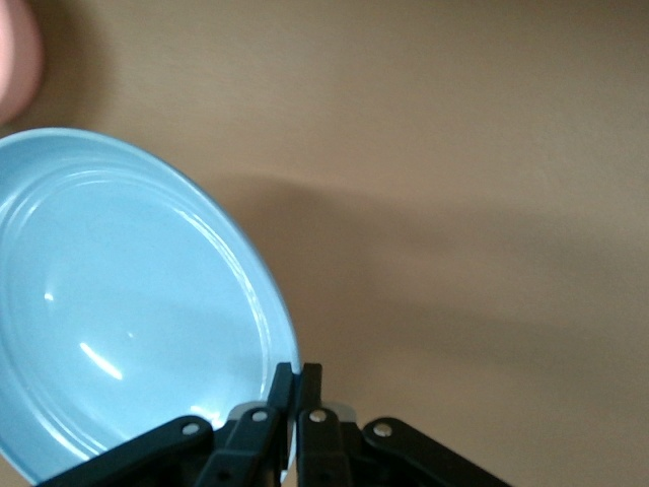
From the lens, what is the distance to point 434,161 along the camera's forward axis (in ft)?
0.951

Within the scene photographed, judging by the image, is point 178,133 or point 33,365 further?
point 178,133

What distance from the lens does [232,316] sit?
0.169m

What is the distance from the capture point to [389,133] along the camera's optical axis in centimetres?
28.8

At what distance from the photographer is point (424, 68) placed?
0.906ft

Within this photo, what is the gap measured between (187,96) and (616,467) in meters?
0.468

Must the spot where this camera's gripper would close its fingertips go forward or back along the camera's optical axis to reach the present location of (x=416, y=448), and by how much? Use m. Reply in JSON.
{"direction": "back", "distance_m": 0.063}

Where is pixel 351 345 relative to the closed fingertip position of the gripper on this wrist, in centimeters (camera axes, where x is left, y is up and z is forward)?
(-3.1, -2.4, 16.3)

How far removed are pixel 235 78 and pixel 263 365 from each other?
214 millimetres

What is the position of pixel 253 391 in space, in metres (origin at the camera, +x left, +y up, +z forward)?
(0.033, -0.065, 0.174)

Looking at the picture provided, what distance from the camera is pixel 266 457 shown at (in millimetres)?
98

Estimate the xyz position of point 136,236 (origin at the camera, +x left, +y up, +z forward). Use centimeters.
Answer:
(8.2, 0.4, 16.7)

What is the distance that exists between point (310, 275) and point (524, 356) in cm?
18.8

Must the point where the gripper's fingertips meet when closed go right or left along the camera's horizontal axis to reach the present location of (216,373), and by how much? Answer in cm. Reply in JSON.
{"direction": "left", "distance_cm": 3.9}

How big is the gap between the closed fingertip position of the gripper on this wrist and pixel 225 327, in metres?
0.042

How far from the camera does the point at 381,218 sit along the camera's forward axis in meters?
0.301

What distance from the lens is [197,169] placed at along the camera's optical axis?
0.305 m

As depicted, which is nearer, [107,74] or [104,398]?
[104,398]

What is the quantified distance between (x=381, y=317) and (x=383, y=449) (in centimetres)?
21.9

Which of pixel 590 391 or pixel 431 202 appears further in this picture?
pixel 590 391

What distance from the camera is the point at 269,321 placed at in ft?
0.542

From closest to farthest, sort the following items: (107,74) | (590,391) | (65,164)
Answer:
(65,164)
(107,74)
(590,391)

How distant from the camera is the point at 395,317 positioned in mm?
318

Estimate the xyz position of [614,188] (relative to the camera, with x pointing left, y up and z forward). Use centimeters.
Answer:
(-21.0, 4.2, 28.4)

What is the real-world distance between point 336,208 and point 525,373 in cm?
20.9

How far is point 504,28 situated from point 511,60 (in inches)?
0.84

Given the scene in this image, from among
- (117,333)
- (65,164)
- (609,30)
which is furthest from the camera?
(609,30)
